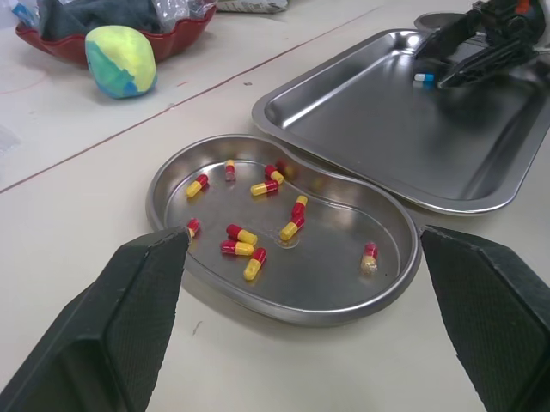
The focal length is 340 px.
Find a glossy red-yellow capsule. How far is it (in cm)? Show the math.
Position in the image: (259, 257)
Edges: (246, 279), (263, 249)
Size in pixels = √((263 − 246)² + (279 − 249)²) = 34 px
Actual size ≈ 2.1 cm
Depth = focal length × actual size ÷ size in pixels = 340 × 2.1 ÷ 34 = 21.0 cm
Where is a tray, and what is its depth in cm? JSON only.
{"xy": [310, 283], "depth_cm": 19.2}
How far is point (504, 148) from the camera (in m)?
0.278
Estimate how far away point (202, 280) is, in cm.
17.3
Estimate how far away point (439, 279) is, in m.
0.090
